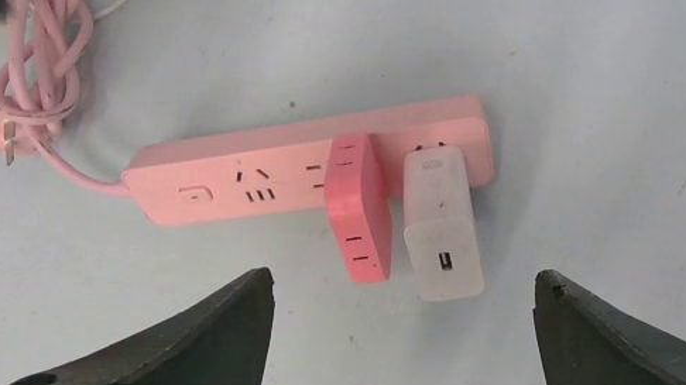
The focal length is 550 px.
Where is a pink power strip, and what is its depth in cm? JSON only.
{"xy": [264, 171], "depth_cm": 29.8}
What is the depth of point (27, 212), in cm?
36.1
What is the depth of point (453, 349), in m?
0.309
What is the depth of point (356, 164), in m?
0.245
